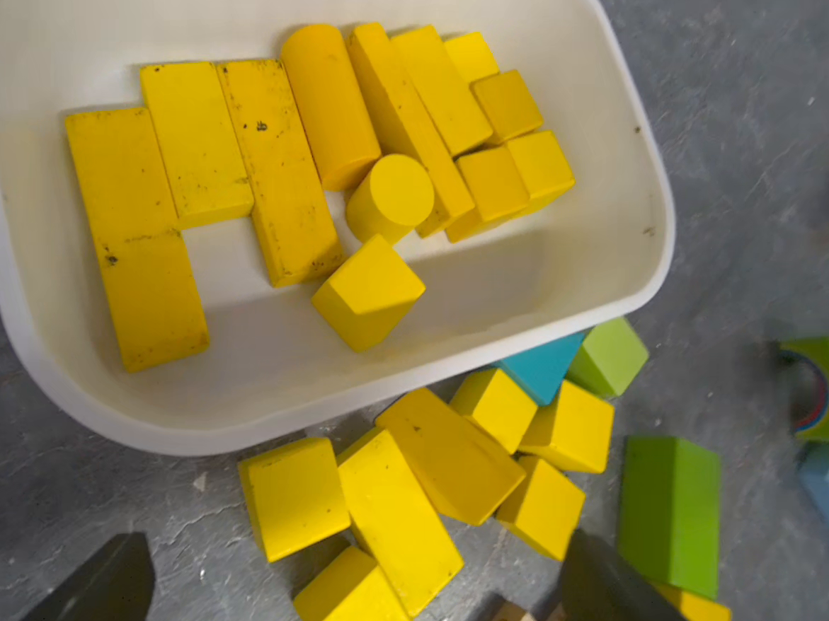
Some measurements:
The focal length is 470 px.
Q: With the gripper held still, would the wedge need to move right to line up with it?
A: no
Q: Which way — right or left — should the gripper move to line up with the yellow bar?
A: right
Q: Can you tell me whether moving the gripper 4 cm forward would bring its fingertips beyond the yellow bar?
A: no
Q: Will the fingertips go beyond the wedge if the gripper is pushed forward 4 cm?
A: no
